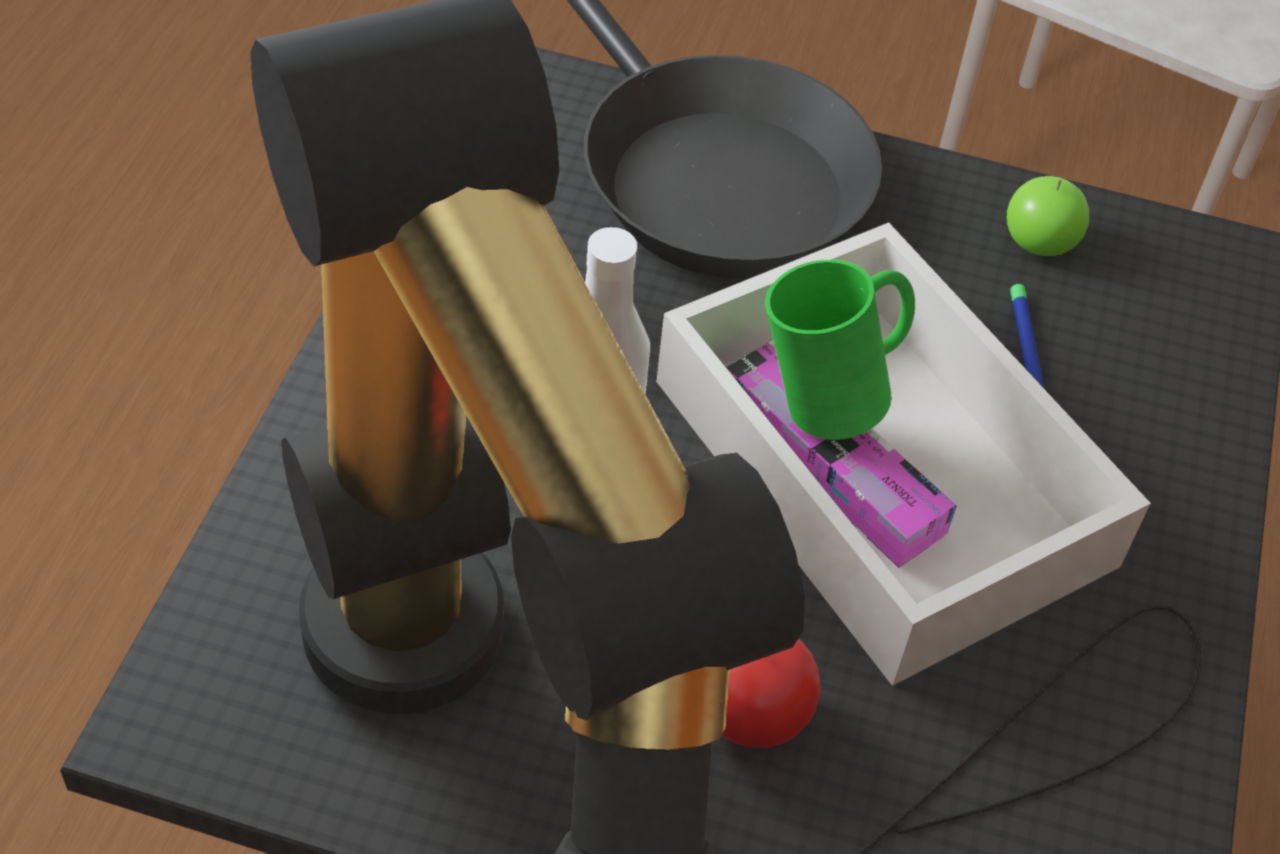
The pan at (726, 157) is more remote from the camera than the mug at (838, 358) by 30cm.
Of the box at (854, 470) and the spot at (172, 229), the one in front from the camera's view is the box at (854, 470).
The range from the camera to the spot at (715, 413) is 130cm.
